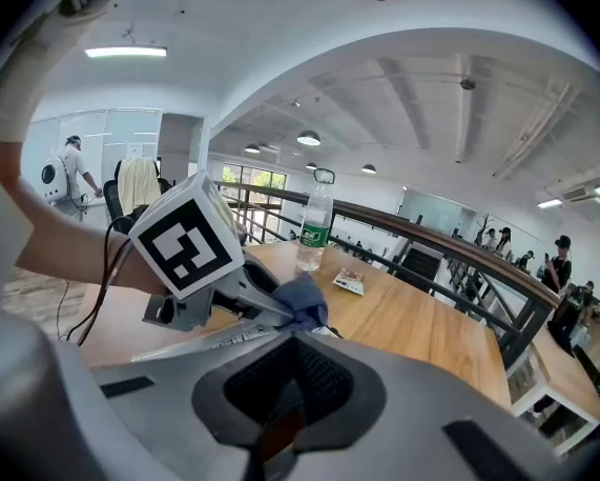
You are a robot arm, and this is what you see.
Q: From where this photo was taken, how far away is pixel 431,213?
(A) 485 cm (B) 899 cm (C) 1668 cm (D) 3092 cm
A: A
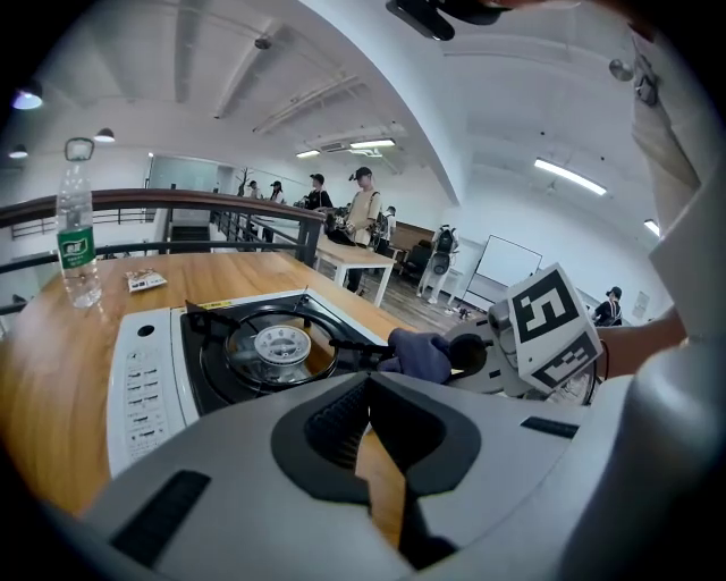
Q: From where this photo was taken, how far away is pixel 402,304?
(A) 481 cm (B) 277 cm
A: B
